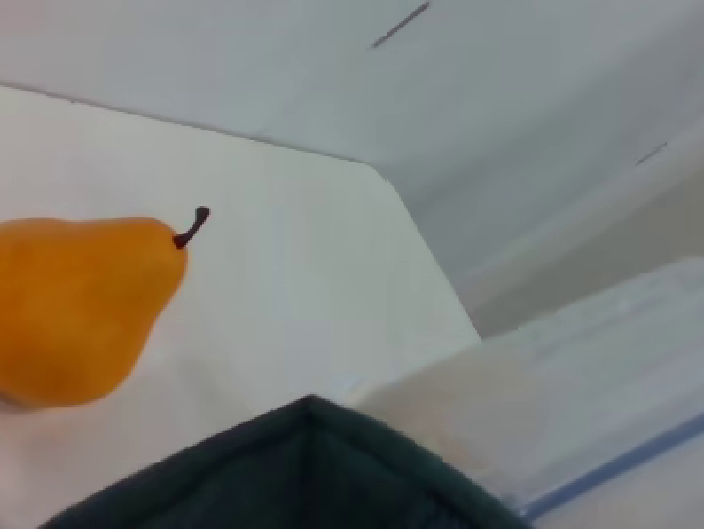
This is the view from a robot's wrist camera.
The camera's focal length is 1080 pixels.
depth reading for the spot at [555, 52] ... 0.810 m
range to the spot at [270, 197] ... 0.670 m
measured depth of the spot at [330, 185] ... 0.757 m
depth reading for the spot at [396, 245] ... 0.799 m
